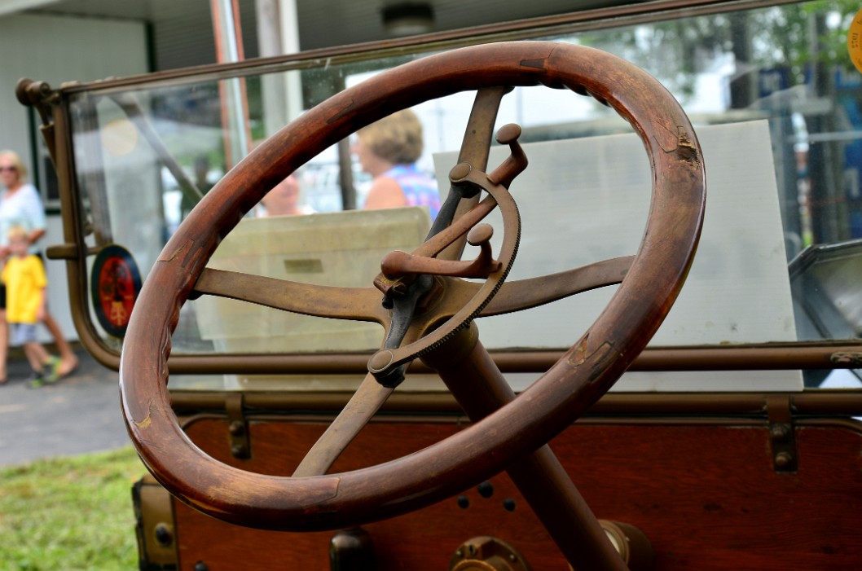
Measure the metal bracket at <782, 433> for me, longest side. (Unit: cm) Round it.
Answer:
7
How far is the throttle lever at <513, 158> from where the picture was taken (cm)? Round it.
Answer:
105
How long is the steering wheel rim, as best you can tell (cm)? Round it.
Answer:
43
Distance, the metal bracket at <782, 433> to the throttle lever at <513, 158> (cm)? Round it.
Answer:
39
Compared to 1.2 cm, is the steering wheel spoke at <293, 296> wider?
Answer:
Yes
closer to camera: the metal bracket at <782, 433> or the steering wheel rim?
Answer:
steering wheel rim
